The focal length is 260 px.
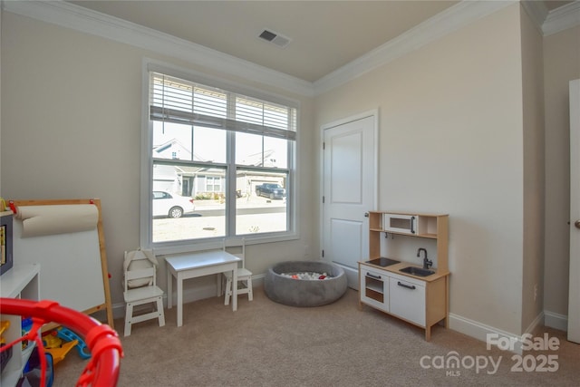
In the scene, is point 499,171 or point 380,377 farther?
point 499,171

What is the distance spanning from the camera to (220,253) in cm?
301

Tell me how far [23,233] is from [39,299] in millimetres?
607

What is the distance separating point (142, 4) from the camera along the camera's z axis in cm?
230

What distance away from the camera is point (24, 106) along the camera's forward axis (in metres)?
2.20

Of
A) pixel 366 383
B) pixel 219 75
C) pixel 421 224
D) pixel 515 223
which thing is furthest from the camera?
pixel 219 75

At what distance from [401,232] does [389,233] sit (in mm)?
331

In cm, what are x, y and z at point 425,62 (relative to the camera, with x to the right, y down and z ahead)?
(135, -130, 262)

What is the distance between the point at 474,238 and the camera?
2254mm

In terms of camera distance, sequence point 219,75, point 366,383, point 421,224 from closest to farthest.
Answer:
point 366,383, point 421,224, point 219,75

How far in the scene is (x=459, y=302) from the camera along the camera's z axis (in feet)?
7.63

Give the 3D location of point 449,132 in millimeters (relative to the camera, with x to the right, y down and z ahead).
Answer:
(1474, -563, 2432)

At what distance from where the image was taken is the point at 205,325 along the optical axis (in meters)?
2.42

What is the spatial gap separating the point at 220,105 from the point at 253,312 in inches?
94.0

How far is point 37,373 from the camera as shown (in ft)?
5.03

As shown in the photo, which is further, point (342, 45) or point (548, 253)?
point (342, 45)

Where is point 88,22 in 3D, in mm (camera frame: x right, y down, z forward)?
(-1851, -1573, 2408)

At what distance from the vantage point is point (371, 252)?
115 inches

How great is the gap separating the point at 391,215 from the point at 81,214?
2.79 meters

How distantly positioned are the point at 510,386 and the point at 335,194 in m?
2.41

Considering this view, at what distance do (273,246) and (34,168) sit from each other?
2.56 meters

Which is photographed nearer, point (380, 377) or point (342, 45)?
point (380, 377)

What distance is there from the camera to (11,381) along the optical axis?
1.29 m
